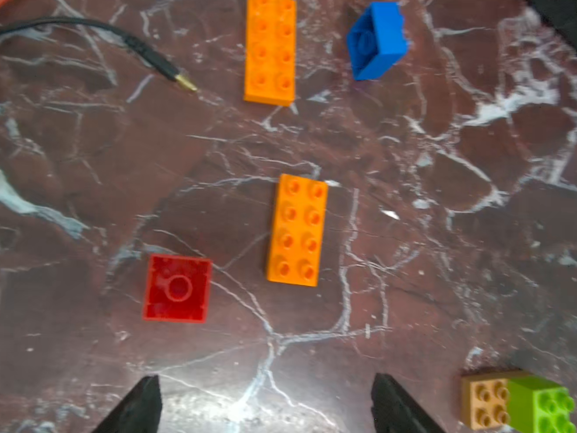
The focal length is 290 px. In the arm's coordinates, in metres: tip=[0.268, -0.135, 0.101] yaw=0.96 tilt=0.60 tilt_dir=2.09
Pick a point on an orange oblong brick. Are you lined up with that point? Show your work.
Orange oblong brick: pixel (270, 11)
Going straight down, the gripper lands at: (223, 318)
Gap right in the picture ≈ 0.026 m
Gap up in the picture ≈ 0.182 m
Picture right, in the arm's axes = (cos(yaw), sin(yaw)) = (cos(0.96), sin(0.96)) = (0.574, 0.819)
Picture up, in the arm's axes = (-sin(yaw), cos(yaw)) = (-0.819, 0.574)
Move = gap right * picture right + gap up * picture up = 0.026 * (0.574, 0.819) + 0.182 * (-0.819, 0.574) = (-0.134, 0.126) m
Goal = tip + move = (0.268, -0.135) + (-0.134, 0.126) = (0.134, -0.009) m
Distance to move = sqrt((-0.134)^2 + 0.126^2) = 0.184 m
Lined up (within 0.02 m)? 0.184 >= 0.02, so no
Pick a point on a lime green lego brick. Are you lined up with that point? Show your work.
Lime green lego brick: pixel (542, 405)
Going straight down, the gripper lands at: (223, 318)
Gap right in the picture ≈ 0.213 m
Gap up in the picture ≈ -0.061 m
Picture right, in the arm's axes = (cos(yaw), sin(yaw)) = (cos(0.96), sin(0.96)) = (0.574, 0.819)
Picture up, in the arm's axes = (-sin(yaw), cos(yaw)) = (-0.819, 0.574)
Move = gap right * picture right + gap up * picture up = 0.213 * (0.574, 0.819) + (-0.061) * (-0.819, 0.574) = (0.172, 0.139) m
Goal = tip + move = (0.268, -0.135) + (0.172, 0.139) = (0.440, 0.004) m
Distance to move = sqrt(0.172^2 + 0.139^2) = 0.221 m
Lined up (within 0.02 m)? 0.221 >= 0.02, so no
